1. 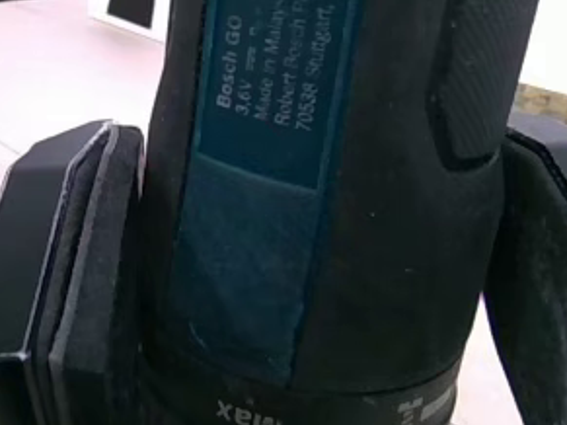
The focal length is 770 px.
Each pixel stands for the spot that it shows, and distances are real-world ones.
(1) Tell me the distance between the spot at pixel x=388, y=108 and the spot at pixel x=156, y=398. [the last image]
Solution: about 4.2 cm
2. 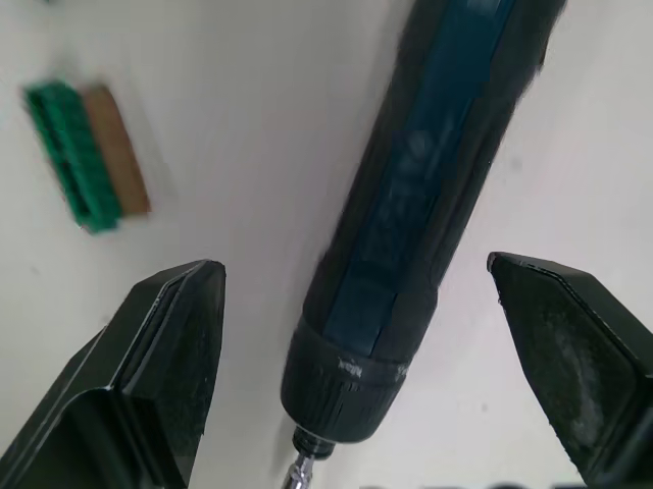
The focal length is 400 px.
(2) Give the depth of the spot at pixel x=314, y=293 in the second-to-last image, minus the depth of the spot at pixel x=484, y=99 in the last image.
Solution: -3.2 cm
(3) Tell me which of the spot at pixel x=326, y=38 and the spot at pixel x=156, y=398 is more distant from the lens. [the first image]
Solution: the spot at pixel x=156, y=398
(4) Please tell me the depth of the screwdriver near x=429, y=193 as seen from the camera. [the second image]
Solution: about 10.8 cm
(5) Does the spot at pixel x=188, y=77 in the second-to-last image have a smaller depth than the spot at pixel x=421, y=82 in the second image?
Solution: yes
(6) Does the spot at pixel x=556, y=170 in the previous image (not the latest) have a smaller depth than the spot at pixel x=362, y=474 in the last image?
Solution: yes
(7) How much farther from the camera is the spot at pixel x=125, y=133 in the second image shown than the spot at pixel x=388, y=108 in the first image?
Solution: 7.4 cm
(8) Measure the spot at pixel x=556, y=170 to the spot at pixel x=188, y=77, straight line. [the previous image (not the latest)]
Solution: about 3.7 cm
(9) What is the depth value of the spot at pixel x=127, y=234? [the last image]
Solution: about 14.3 cm
